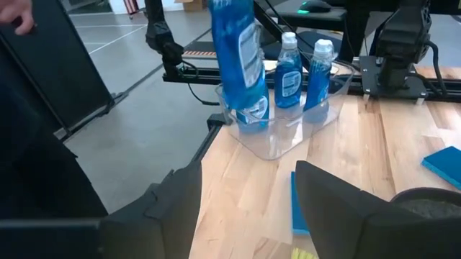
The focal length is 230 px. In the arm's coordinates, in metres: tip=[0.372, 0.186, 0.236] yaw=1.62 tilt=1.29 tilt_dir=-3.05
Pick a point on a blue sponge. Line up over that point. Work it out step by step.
Blue sponge: pixel (442, 162)
Where the gripper would land: below the image
Offset right in the image ≈ 0.311 m
Offset up in the image ≈ 0.198 m
Image right, in the arm's axes = (cos(yaw), sin(yaw)) = (cos(1.62), sin(1.62)) = (-0.049, 0.999)
Image up, in the arm's axes = (-sin(yaw), cos(yaw)) = (-0.999, -0.049)
Move = offset right * image right + offset up * image up = 0.311 * (-0.049, 0.999) + 0.198 * (-0.999, -0.049) = (-0.213, 0.301) m
Target = tip + move = (0.372, 0.186) + (-0.213, 0.301) = (0.159, 0.487) m
Length of the move = sqrt((-0.213)^2 + 0.301^2) = 0.369 m
Lined up before the move (within 0.02 m)? 0.369 >= 0.02, so no
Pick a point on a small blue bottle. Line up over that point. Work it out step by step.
Small blue bottle: pixel (324, 50)
Where the gripper would land: below the image
Offset right in the image ≈ 0.156 m
Offset up in the image ≈ 0.356 m
Image right, in the arm's axes = (cos(yaw), sin(yaw)) = (cos(1.62), sin(1.62)) = (-0.049, 0.999)
Image up, in the arm's axes = (-sin(yaw), cos(yaw)) = (-0.999, -0.049)
Move = offset right * image right + offset up * image up = 0.156 * (-0.049, 0.999) + 0.356 * (-0.999, -0.049) = (-0.363, 0.138) m
Target = tip + move = (0.372, 0.186) + (-0.363, 0.138) = (0.009, 0.324) m
Length of the move = sqrt((-0.363)^2 + 0.138^2) = 0.388 m
Lined up before the move (within 0.02 m)? 0.388 >= 0.02, so no
